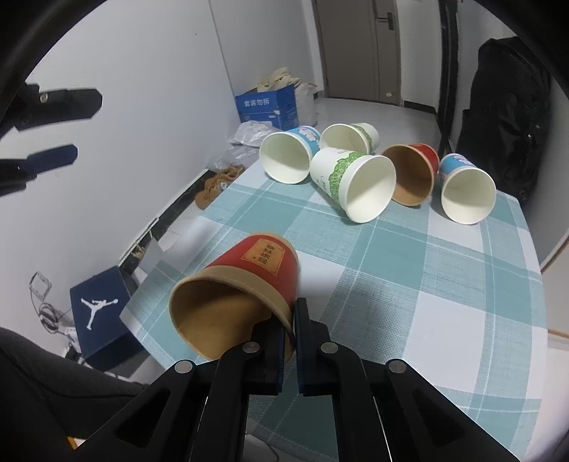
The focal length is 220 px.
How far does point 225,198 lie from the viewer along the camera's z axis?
0.892 feet

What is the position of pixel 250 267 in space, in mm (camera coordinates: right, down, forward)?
(-20, 10, 109)

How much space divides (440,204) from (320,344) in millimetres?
236

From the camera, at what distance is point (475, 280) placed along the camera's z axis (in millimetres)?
149

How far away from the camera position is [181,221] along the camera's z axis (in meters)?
0.936

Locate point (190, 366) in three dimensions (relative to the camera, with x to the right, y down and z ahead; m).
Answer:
(-0.036, 0.044, 0.065)

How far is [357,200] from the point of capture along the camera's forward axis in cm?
21.7

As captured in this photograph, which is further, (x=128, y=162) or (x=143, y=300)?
(x=128, y=162)

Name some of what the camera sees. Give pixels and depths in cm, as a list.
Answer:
- checked table [409, 284]: 16.3 cm
- red paper cup [249, 284]: 9.4 cm

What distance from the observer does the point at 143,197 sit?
2.553 ft

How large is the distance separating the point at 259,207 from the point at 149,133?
834mm

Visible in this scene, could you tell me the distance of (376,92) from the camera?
172.8 centimetres

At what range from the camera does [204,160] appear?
3.363ft

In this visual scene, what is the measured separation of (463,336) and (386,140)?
138.9 centimetres

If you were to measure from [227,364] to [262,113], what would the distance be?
4.189 feet

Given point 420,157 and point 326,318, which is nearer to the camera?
point 326,318

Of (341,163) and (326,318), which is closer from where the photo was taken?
(326,318)

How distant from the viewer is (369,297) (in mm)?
163
